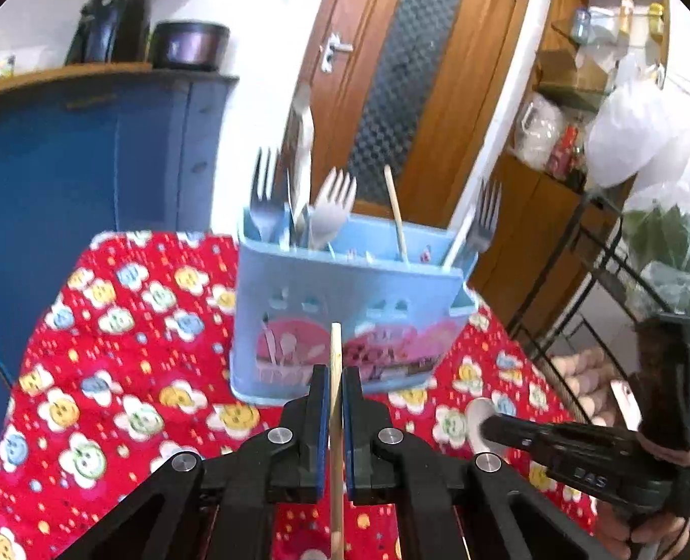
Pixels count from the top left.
Can you see whether the wooden door near (x=415, y=75) or the wooden chopstick near (x=336, y=351) is farther from the camera? Probably the wooden door.
distance camera the red flowered tablecloth near (x=108, y=351)
[cm] It's 21.2 cm away.
Please tell me the depth of the point at (x=356, y=420) as seen from the camera. [cm] The camera is 8.6 cm from the point at (x=356, y=420).
Which is closer to where the photo was taken from, the point at (x=257, y=74) or the point at (x=178, y=113)? I'd say the point at (x=178, y=113).
From the camera's point of view, is the point at (x=177, y=174) more than 53 cm away? yes
Which is the closer of the two, the point at (x=467, y=259) or the point at (x=196, y=207)? The point at (x=467, y=259), I think.
How far is the point at (x=389, y=380) from where the picture was taken (cm)? It's roughly 25.7 cm from the lens.
The wooden door near (x=415, y=75) and the wooden chopstick near (x=336, y=351): distance (cm)? 136.5 cm
